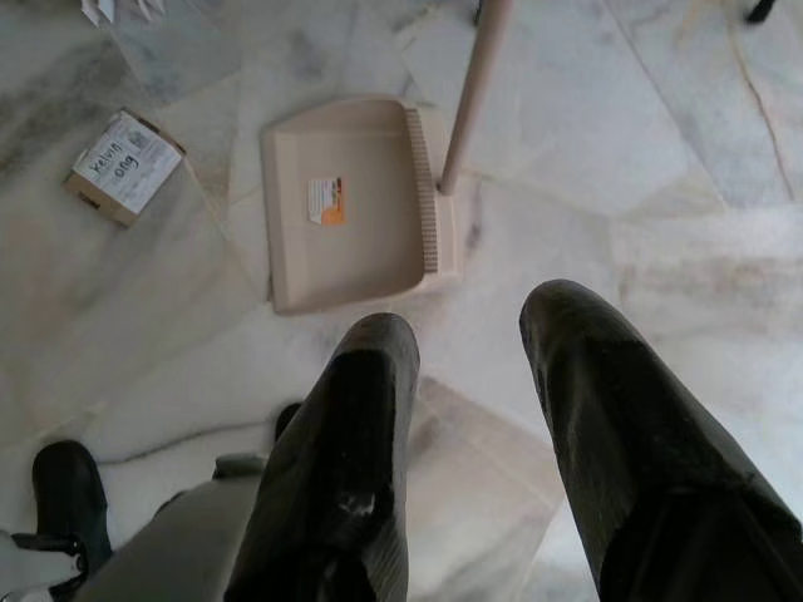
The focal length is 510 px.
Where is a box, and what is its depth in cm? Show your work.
Pixel: (123, 167)
Endpoints: (94, 206), (155, 128)
Apparent size = sqrt((155 - 94)**2 + (206 - 128)**2) = 99 px
Physical size ~ 12.2 cm
Depth = focal length * physical size / apparent size = 510 * 12.2 / 99 = 62.8 cm
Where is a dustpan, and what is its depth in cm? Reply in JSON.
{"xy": [346, 206], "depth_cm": 65.8}
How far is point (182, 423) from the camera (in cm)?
63.0
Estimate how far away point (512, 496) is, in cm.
65.2
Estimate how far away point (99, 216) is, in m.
0.650
